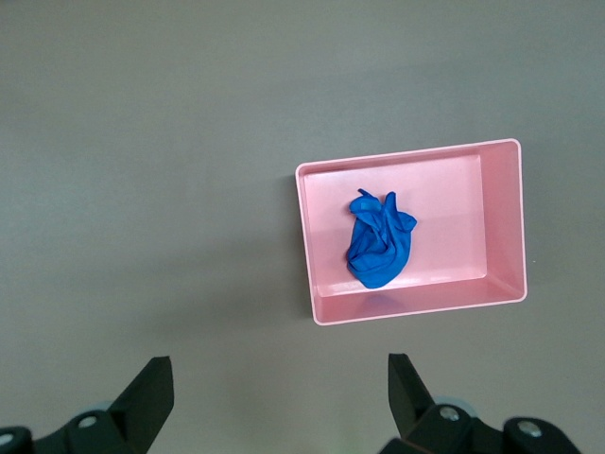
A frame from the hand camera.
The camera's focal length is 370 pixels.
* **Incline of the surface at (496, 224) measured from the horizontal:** 81 deg
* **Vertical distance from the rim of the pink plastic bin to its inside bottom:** 0.084 m
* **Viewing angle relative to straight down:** 8 deg
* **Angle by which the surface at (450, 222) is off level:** 1 deg
